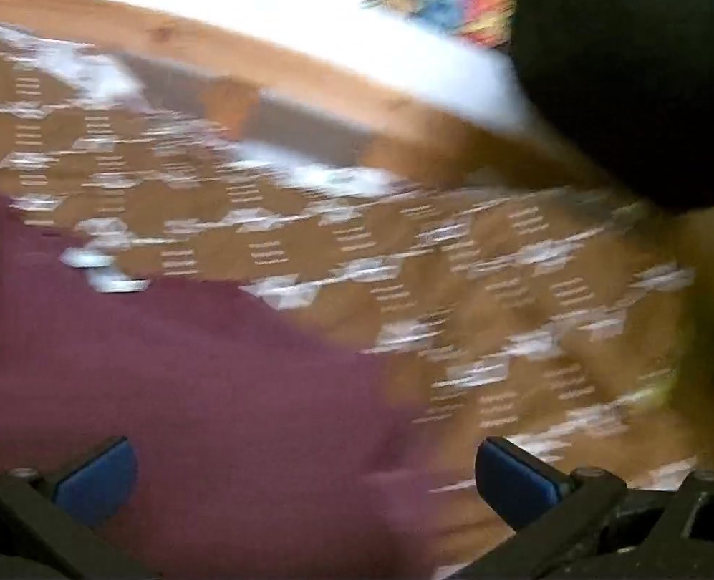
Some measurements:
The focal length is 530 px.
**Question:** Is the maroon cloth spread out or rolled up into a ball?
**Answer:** It is spread out.

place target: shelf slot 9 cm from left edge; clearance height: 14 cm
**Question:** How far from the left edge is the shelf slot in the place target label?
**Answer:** 9 cm

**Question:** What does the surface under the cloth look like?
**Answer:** Brown with a white repeating pattern

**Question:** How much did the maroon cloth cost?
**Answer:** The photo can't tell what the maroon cloth cost.

**Question:** Give the depth of the point at x=445, y=261 relative to the camera.
**Answer:** Depth: 413 millimetres.

